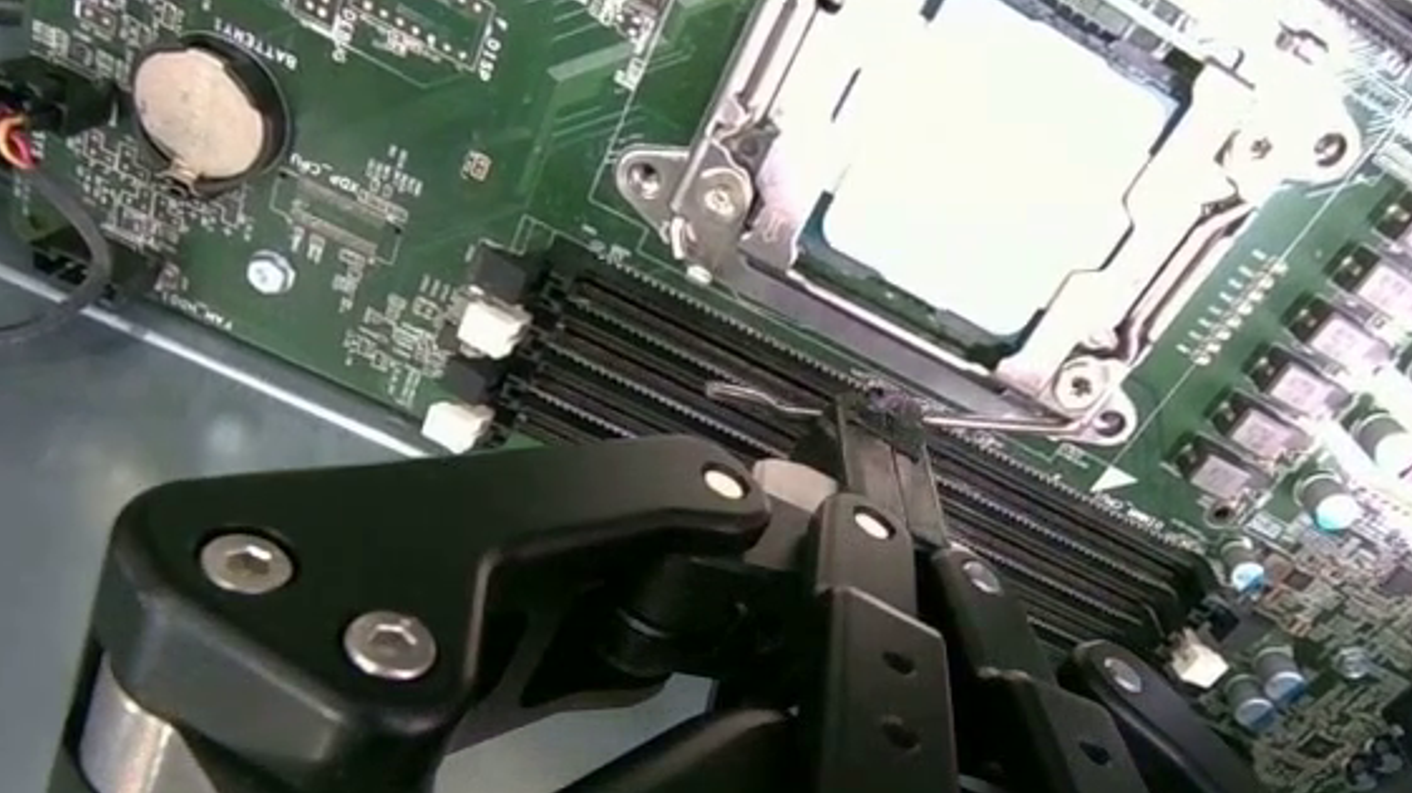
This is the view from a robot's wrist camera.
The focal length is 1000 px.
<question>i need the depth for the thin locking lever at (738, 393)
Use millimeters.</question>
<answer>Maybe 183 millimeters.</answer>
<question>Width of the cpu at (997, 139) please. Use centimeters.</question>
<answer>Somewhere near 4.3 centimeters.</answer>
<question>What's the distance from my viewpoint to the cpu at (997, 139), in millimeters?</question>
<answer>The cpu at (997, 139) sits about 151 millimeters away.</answer>
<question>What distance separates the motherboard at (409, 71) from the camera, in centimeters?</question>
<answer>Depth: 15.6 centimeters.</answer>
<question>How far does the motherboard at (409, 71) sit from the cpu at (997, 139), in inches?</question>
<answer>Roughly 3.7 inches.</answer>
